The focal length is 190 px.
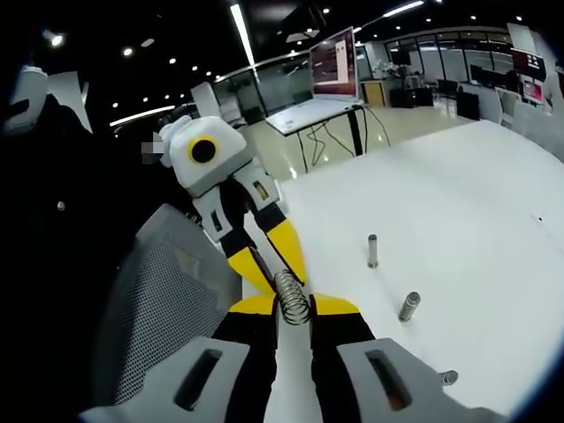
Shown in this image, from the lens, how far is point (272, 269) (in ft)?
1.03

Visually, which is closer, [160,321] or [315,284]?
[160,321]

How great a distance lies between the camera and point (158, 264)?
0.735 ft

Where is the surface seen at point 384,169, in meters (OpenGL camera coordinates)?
(0.259, 0.107, -0.435)

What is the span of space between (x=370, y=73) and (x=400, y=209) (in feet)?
18.34

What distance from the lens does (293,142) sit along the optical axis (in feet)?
10.80

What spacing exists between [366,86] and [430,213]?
16.917 ft

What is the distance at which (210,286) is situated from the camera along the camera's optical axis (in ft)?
0.90

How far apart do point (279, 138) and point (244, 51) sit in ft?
8.98

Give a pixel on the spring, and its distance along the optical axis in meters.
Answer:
(293, 295), 0.117 meters

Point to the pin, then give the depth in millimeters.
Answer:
(372, 251), 226 millimeters

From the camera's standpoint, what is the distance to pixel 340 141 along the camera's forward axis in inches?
104.58

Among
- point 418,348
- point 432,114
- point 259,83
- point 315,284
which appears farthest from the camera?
point 259,83

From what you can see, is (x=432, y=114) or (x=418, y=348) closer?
(x=418, y=348)

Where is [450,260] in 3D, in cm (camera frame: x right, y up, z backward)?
(24.3, -7.1, -19.5)

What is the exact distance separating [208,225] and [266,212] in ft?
0.19

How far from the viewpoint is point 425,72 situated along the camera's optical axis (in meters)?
2.84

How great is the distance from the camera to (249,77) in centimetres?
428.7

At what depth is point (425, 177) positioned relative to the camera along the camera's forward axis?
1.158ft
